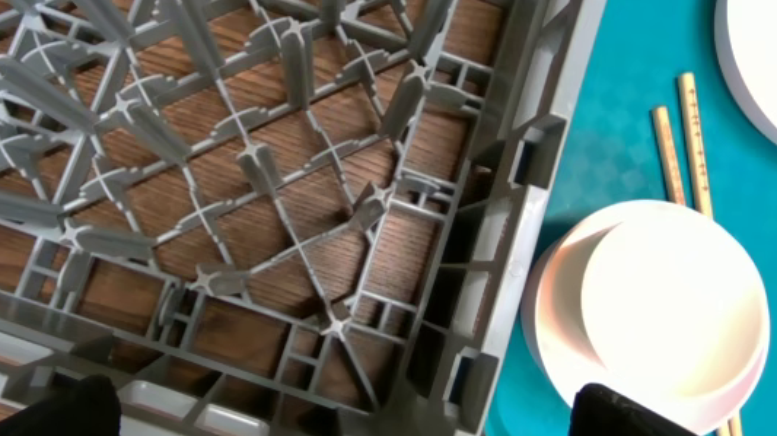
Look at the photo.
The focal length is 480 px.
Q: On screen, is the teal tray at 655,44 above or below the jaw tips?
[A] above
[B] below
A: [A]
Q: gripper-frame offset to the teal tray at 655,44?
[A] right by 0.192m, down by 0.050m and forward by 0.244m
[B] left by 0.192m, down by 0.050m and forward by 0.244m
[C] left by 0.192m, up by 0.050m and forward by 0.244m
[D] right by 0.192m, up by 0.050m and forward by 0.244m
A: [D]
